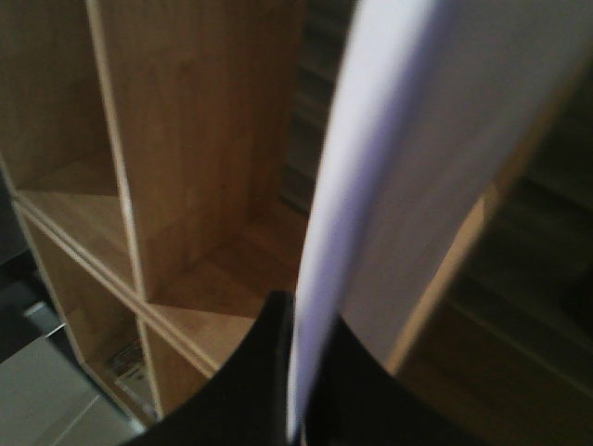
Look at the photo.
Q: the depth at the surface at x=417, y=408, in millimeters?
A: around 70mm
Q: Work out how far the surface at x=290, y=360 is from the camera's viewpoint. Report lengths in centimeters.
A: around 9.2cm
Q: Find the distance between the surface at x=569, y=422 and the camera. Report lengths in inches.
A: around 23.4in
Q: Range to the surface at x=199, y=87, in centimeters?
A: around 51.2cm
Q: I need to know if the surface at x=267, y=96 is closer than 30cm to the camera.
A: no
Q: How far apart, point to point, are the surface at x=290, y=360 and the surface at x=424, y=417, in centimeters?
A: around 3.2cm
